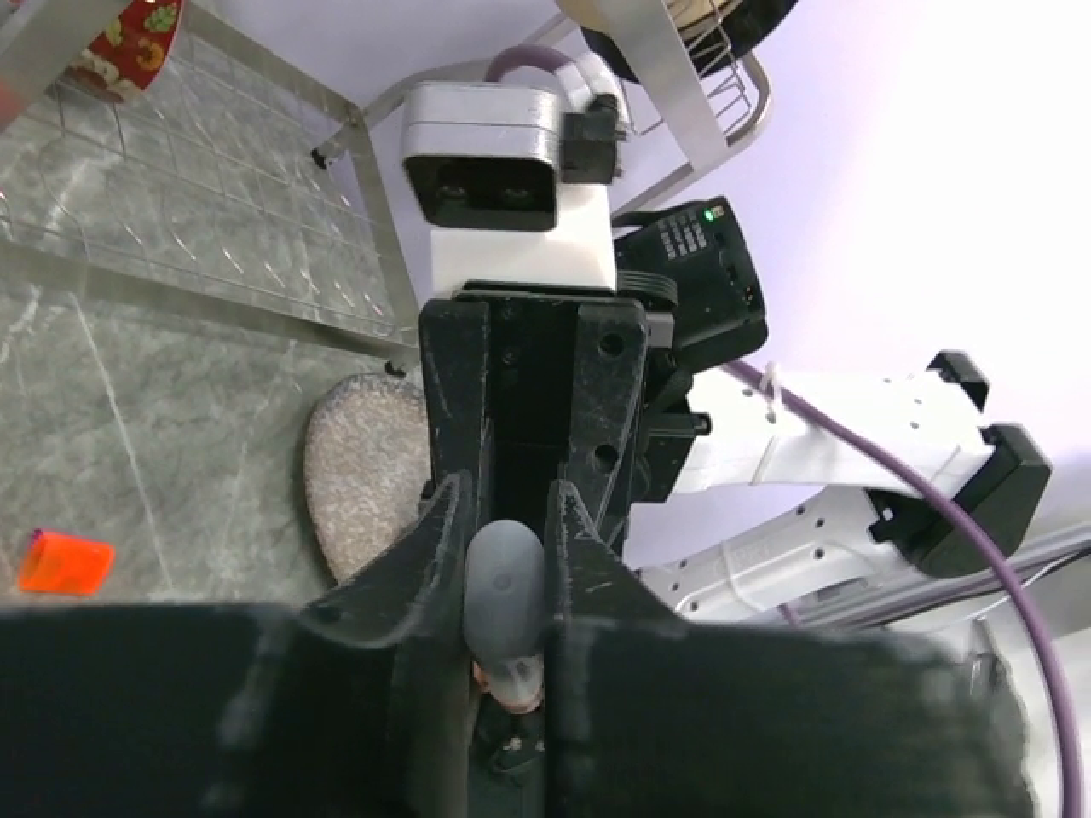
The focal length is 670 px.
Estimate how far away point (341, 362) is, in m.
0.596
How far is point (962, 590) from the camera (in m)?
0.687
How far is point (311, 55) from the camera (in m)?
0.719
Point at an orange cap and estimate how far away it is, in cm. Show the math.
Pixel: (62, 563)
Endpoints: (62, 594), (70, 535)
Size in the image = sqrt((70 - 62)^2 + (594 - 535)^2) = 60 px
Real size: about 2.8 cm
Depth = focal length * real size / size in the image = 670 * 2.8 / 60 = 31.3 cm
